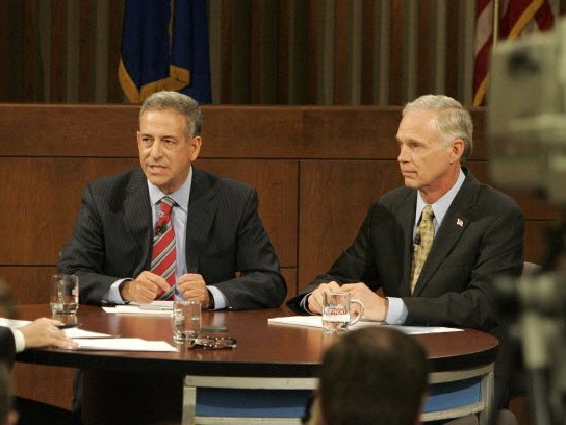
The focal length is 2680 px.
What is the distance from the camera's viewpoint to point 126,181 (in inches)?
404

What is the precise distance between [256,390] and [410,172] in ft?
7.55

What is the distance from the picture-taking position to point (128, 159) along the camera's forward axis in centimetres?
1185

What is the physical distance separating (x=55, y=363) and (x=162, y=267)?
2479 millimetres

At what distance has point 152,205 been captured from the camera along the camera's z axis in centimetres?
1004

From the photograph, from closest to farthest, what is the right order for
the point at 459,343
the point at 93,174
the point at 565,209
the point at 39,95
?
the point at 565,209 < the point at 459,343 < the point at 93,174 < the point at 39,95

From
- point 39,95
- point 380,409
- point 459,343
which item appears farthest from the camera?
point 39,95

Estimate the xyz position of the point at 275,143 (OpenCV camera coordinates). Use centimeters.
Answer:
(-3, -31, 1194)

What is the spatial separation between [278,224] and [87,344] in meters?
4.40

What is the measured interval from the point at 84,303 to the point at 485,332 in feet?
5.43

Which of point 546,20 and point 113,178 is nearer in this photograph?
point 113,178

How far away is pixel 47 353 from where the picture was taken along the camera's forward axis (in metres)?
7.51

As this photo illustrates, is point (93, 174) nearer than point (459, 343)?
No

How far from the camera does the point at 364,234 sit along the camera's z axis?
32.6ft

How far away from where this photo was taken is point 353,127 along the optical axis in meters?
12.0

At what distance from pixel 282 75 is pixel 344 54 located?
0.43 meters

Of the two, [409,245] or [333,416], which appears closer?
[333,416]

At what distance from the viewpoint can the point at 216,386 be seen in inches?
286

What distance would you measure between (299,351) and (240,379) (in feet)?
1.22

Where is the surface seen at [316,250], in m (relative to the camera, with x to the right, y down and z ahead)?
(0.15, 0.17, 12.03)

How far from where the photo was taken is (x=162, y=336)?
801 cm

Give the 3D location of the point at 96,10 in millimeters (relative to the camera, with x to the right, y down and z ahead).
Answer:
(-1116, -1203, 15994)

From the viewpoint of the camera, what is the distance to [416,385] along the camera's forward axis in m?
4.69
